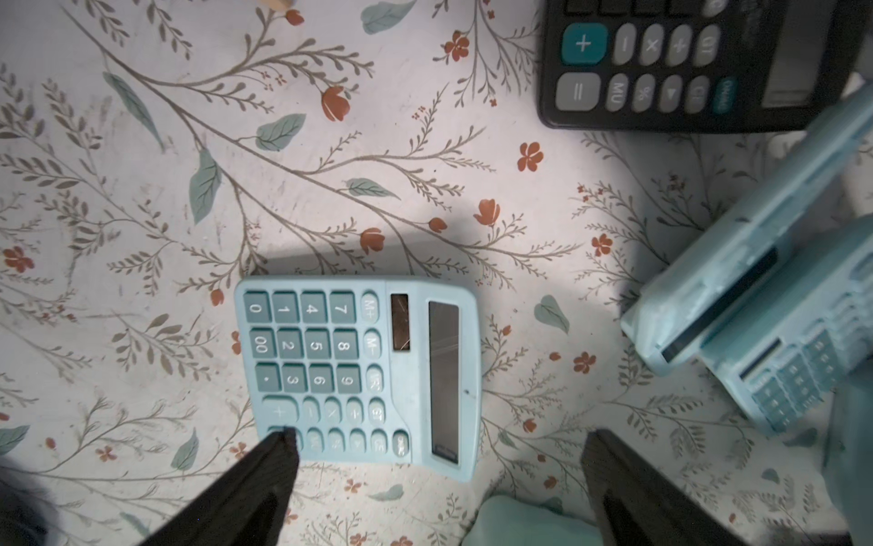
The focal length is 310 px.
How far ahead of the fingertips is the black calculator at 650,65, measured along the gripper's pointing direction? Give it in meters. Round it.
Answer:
roughly 0.13 meters
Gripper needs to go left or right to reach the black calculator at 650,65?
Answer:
right
